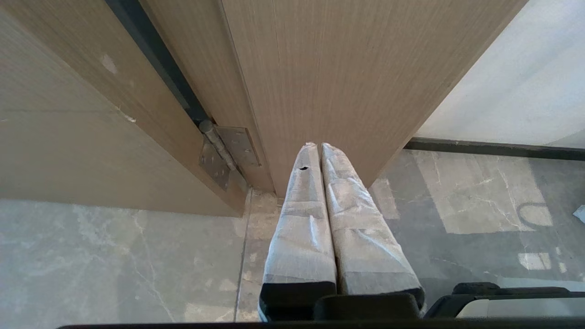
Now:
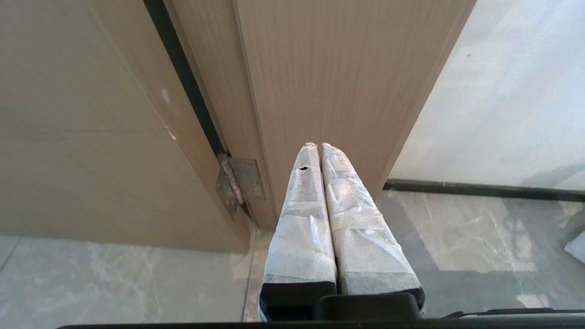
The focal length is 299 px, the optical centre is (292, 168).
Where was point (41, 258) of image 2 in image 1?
[25, 221]
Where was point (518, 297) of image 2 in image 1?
[521, 260]
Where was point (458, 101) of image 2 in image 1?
[494, 52]
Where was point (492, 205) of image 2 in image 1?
[506, 165]
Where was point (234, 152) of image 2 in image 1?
[220, 119]
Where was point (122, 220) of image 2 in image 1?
[101, 190]
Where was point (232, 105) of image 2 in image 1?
[211, 68]
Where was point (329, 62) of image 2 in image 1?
[344, 14]
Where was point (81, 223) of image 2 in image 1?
[58, 190]
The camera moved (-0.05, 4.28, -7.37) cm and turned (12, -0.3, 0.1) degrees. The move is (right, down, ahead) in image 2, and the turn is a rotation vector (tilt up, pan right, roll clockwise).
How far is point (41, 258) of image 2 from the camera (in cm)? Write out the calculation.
Match in image 1: (25, 221)
Lens distortion: small
With the camera's turn undone = (25, 221) rotated by (-12, 0.3, -0.1) degrees = (11, 289)
Shift in y = 289 - 258 = 31 px
Pixels from centre = 289 - 168 = 121 px
Depth = (focal length * move down - pixels from centre * move ahead) / shift = (299 * 4.28 - 121 * (-7.37)) / 31 = (1279.72 - (-891.77)) / 31 = 2171.49 / 31 = 70.0 cm
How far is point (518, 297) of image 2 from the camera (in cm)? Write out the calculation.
Match in image 1: (521, 260)
Lens distortion: small
With the camera's turn undone = (521, 260) rotated by (-12, 0.3, -0.1) degrees = (545, 335)
Shift in y = 335 - 297 = 38 px
Pixels from centre = 335 - 168 = 167 px
Depth = (focal length * move down - pixels from centre * move ahead) / shift = (299 * 4.28 - 167 * (-7.37)) / 38 = (1279.72 - (-1230.79)) / 38 = 2510.51 / 38 = 66.1 cm
